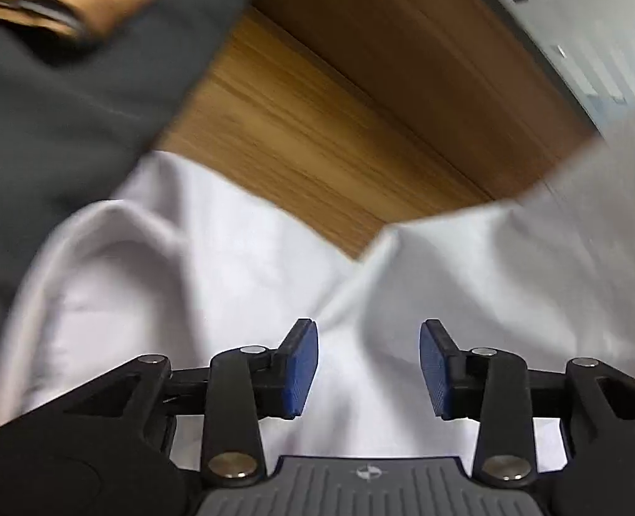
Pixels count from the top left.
Which of the surface at column 186, row 120 and the surface at column 45, row 92 is at the greater distance from the camera?
Options: the surface at column 45, row 92 | the surface at column 186, row 120
the surface at column 186, row 120
The surface at column 229, row 118 closer than 20 inches to the lens?
Options: Yes | No
Yes
Give me the range from the camera to the surface at column 589, row 107.
Options: 15.6 inches | 9.6 inches
15.6 inches
Farther one, the surface at column 240, row 72 or the surface at column 25, row 95?
Options: the surface at column 25, row 95 | the surface at column 240, row 72
the surface at column 240, row 72
Please determine how far apart the surface at column 142, row 142 and the surface at column 45, row 92 are.
Options: 1.9 inches | 3.4 inches
1.9 inches
The surface at column 142, row 142 — depth?
Options: 23.6 inches | 15.9 inches | 7.2 inches | 10.7 inches
7.2 inches
